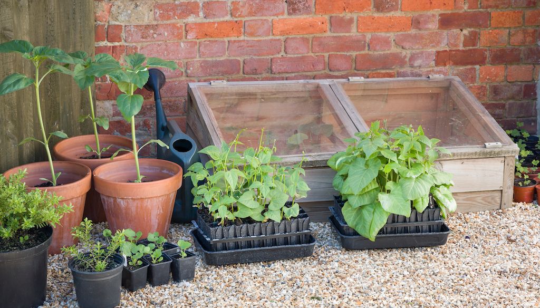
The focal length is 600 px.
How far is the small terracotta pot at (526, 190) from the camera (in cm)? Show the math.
Opposite edges: (522, 178), (522, 202)
Actual span ≈ 13.3 cm
Span in pixels = 202 - 178 = 24 px
Depth = focal length * actual span / span in pixels = 600 * 13.3 / 24 = 332.5 cm
